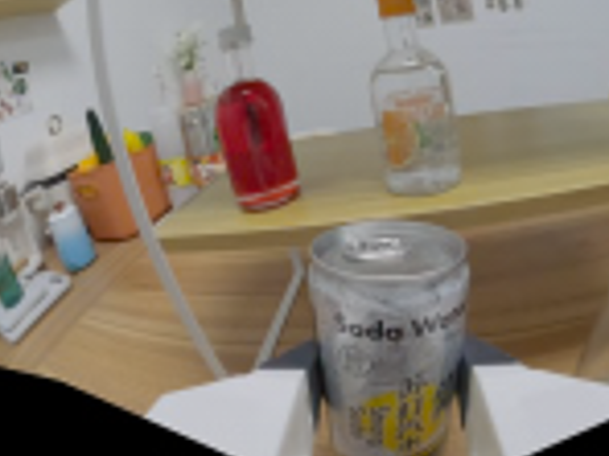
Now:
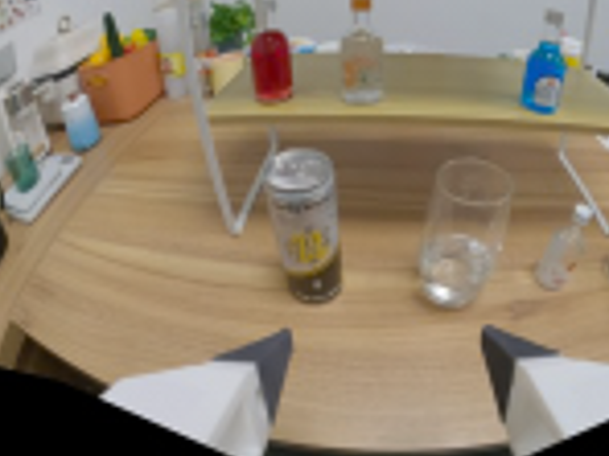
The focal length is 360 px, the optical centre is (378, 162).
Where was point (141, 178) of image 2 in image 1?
[131, 313]
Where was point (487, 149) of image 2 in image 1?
[584, 230]
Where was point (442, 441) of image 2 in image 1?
out of view
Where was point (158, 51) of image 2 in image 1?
[156, 157]
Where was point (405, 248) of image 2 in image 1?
hidden
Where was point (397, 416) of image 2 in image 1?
out of view
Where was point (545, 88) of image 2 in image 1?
out of view
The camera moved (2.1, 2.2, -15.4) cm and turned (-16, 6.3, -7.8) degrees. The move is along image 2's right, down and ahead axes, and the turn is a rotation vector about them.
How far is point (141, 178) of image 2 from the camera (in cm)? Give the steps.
Match in image 1: (131, 313)
Lens distortion: too large to triangulate
Depth ≈ 48.7 cm
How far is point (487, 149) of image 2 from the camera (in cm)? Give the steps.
Match in image 1: (584, 230)
Lens distortion: too large to triangulate
Depth ≈ 56.8 cm
